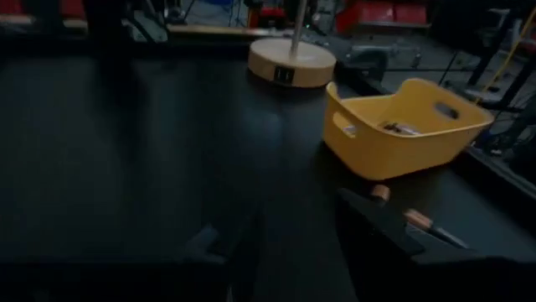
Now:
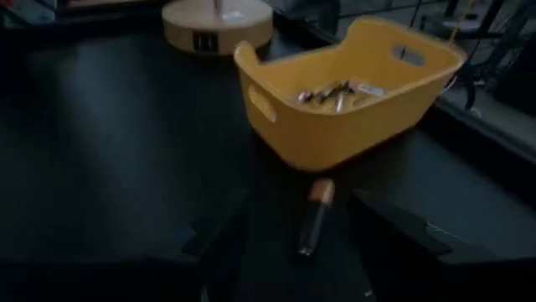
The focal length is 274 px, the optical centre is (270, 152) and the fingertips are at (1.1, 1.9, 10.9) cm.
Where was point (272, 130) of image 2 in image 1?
[347, 144]
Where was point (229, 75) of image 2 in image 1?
[293, 103]
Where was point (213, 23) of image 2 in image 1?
[291, 61]
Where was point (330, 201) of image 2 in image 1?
[387, 200]
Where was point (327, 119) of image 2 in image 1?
[393, 140]
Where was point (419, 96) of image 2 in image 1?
[454, 140]
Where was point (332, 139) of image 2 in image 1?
[392, 156]
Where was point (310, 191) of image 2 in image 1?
[372, 191]
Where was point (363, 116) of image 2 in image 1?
[415, 143]
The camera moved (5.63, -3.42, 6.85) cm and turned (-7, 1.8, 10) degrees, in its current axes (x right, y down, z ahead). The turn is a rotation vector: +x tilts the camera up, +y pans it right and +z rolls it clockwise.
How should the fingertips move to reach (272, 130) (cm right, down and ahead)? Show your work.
In image 1: (347, 144)
Lens distortion: small
With the camera's turn undone = (347, 144) rotated by (7, -1.8, -10) degrees = (333, 98)
Shift in x = 333 − 272 = 61 px
Pixels from centre = 333 − 270 = 63 px
Depth = (focal length × move right − pixels from centre × move ahead) / shift = (274 × 5.63 − 63 × 6.85) / 61 = (1542.62 − 431.55) / 61 = 1111.07 / 61 = 18.2 cm
Right of the camera = (x − centre x) × depth / focal length = (272 − 270) × 18.2 / 274 = 0.1 cm
Down from the camera = (y − centre y) × depth / focal length = (130 − 152) × 18.2 / 274 = -1.5 cm
From the fingertips = (right, down, depth) − fingertips = (0.1, -1.5, 18.2) − (1.1, 1.9, 10.9) = (-1.0, -3.4, 7.3) cm
Between the fingers? no
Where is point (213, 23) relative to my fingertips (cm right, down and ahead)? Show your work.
In image 1: (291, 61)
Lens distortion: small
With the camera's turn undone = (291, 61) rotated by (7, -1.8, -10) degrees = (263, 21)
Shift in x = 263 − 213 = 50 px
Pixels from centre = 263 − 270 = -7 px
Depth = (focal length × move right − pixels from centre × move ahead) / shift = (274 × 5.63 − (-7) × 6.85) / 50 = (1542.62 − (-47.95)) / 50 = 1590.57 / 50 = 31.8 cm
Right of the camera = (x − centre x) × depth / focal length = (213 − 270) × 31.8 / 274 = -6.6 cm
Down from the camera = (y − centre y) × depth / focal length = (23 − 152) × 31.8 / 274 = -15.0 cm
From the fingertips = (right, down, depth) − fingertips = (-6.6, -15.0, 31.8) − (1.1, 1.9, 10.9) = (-7.7, -16.9, 20.9) cm
Between the fingers? no
